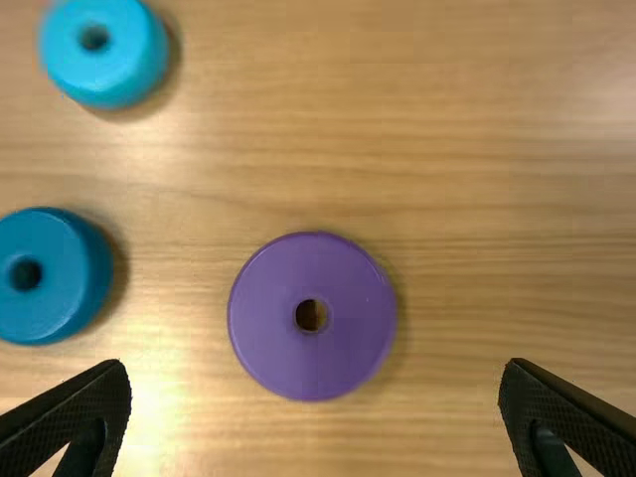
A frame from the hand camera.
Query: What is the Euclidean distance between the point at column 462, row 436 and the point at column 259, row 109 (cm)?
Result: Approx. 20 cm.
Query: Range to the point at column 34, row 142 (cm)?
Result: Approx. 21 cm.
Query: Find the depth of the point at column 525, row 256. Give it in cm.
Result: Approx. 19 cm.
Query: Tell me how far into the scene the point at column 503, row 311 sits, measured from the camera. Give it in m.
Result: Approx. 0.19 m.
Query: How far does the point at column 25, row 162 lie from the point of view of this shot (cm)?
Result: Approx. 21 cm.
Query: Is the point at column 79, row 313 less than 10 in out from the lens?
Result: Yep.
